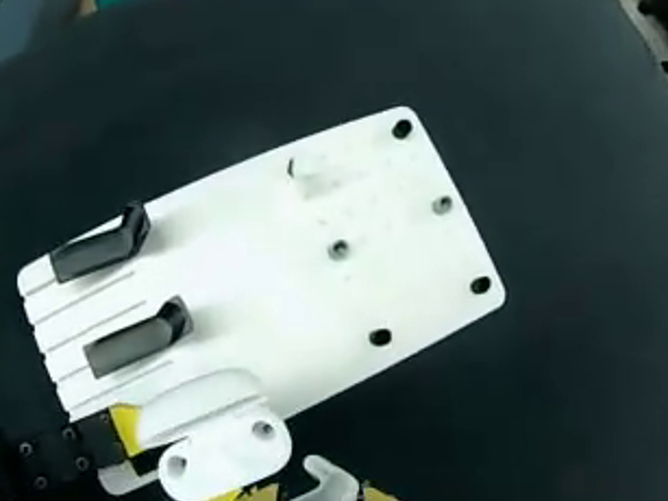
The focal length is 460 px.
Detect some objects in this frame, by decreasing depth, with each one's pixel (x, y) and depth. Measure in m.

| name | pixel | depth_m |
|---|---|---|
| black handle | [75, 260] | 0.237 |
| black handle | [112, 353] | 0.237 |

